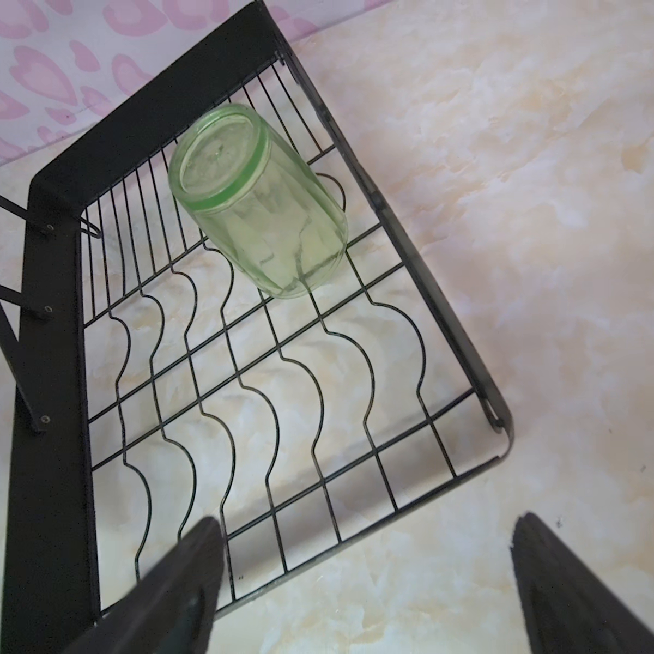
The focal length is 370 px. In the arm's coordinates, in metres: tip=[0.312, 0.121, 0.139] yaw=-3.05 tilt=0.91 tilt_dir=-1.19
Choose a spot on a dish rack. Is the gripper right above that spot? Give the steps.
Dish rack: pixel (302, 416)
Spot straight below the gripper: (445, 513)
Error right in the picture ≈ -0.090 m
Error up in the picture ≈ 0.054 m
Picture right, in the arm's axes = (cos(yaw), sin(yaw)) = (cos(-3.05), sin(-3.05)) = (-0.996, -0.091)
Picture up, in the arm's axes = (-sin(yaw), cos(yaw)) = (0.091, -0.996)
Move = error right × picture right + error up × picture up = -0.090 × (-0.996, -0.091) + 0.054 × (0.091, -0.996) = (0.095, -0.046) m
Goal = tip + move = (0.312, 0.121) + (0.095, -0.046) = (0.407, 0.075) m
Distance to move = √(0.095² + (-0.046)²) = 0.106 m
Lined up (within 0.02 m)? 0.106 ≥ 0.02, so no
